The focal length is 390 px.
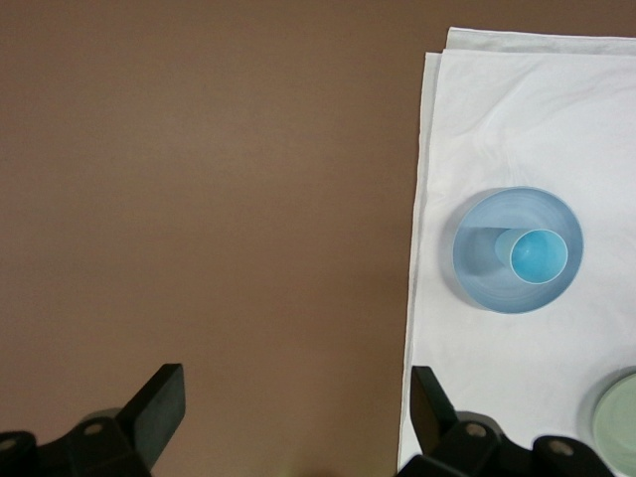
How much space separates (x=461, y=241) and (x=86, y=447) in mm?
579

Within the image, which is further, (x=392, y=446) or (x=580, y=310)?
(x=392, y=446)

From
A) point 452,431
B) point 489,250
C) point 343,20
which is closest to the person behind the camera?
point 452,431

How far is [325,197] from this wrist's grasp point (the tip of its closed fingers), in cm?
46.4

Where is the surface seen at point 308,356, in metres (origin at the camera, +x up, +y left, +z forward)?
(-0.191, 0.021, 0.648)

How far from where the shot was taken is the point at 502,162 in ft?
1.924

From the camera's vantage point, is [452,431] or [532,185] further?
[532,185]

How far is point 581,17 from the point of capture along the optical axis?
1.801ft

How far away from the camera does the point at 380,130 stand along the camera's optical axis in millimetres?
588

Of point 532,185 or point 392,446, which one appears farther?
point 392,446

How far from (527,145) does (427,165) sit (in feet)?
0.497

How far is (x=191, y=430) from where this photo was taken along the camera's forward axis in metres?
0.681

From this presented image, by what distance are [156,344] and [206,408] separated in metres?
0.143

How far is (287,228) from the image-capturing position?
61.8 cm

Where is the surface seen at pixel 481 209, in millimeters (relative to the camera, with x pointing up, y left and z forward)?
(52, -248, 593)

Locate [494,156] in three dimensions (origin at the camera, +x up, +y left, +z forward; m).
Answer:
(0.132, -0.265, 0.585)

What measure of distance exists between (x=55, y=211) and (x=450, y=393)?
72.4cm

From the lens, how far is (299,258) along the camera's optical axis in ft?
2.048

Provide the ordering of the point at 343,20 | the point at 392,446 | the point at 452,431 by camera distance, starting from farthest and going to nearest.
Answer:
the point at 392,446 → the point at 343,20 → the point at 452,431

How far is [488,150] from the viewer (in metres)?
0.584

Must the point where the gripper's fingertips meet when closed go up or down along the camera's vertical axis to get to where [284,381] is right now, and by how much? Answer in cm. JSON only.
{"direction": "down", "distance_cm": 17.4}

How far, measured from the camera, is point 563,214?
0.587m

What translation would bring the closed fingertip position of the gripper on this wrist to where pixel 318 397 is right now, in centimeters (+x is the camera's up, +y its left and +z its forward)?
(-20.2, -0.6, 49.4)

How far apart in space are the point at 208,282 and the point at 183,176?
0.177 metres

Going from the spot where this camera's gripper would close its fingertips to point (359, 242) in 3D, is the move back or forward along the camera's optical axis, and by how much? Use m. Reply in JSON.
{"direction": "forward", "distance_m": 0.452}

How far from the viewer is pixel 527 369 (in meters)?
0.631

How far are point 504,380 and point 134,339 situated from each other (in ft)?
2.061
